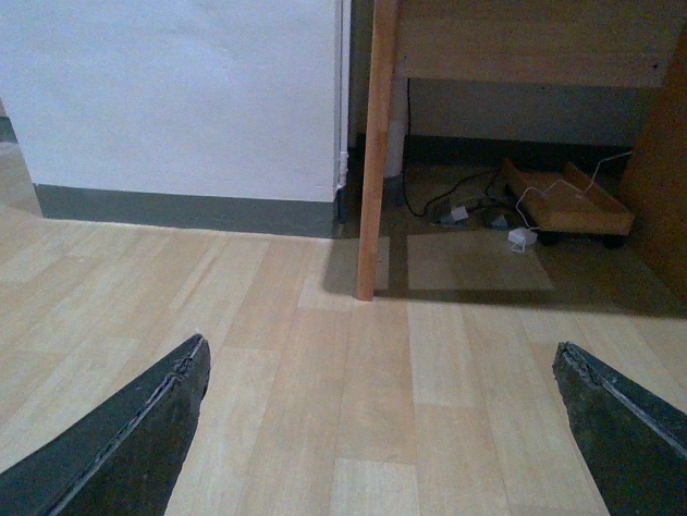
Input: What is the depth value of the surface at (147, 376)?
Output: 8.1 cm.
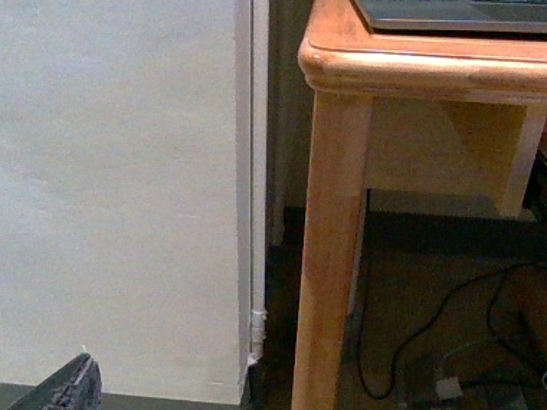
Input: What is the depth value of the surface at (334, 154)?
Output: 38.8 cm.
